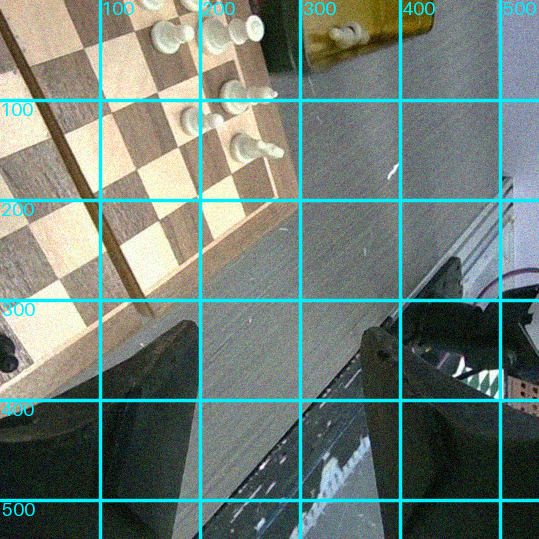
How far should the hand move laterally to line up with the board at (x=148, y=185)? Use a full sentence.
Measured left/right from the fingertips, the board at (x=148, y=185) sits 0.072 m to the left.

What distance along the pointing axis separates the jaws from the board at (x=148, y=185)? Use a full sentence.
The approach-axis offset between the TCP and the board at (x=148, y=185) is 0.123 m.

